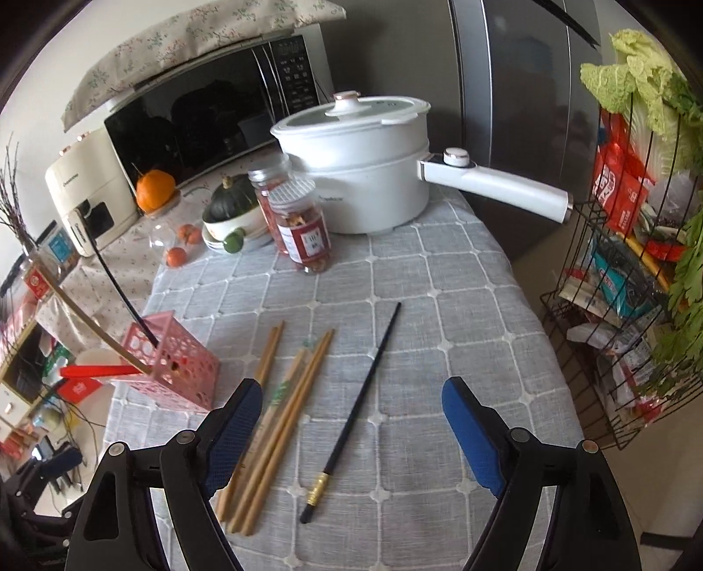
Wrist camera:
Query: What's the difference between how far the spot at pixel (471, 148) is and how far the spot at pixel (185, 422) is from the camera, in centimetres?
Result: Around 16.6 centimetres.
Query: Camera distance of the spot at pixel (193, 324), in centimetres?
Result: Around 33.6 centimetres.
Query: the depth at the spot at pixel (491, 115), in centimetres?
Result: Around 32.7 centimetres.
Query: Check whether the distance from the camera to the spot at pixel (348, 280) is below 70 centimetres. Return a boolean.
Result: True
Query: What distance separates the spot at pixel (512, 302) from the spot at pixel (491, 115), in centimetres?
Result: Around 33.0 centimetres.
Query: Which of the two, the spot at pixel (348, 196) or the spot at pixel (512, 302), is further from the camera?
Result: The spot at pixel (348, 196).
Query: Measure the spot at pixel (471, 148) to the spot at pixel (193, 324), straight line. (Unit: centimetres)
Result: Around 56.2 centimetres.
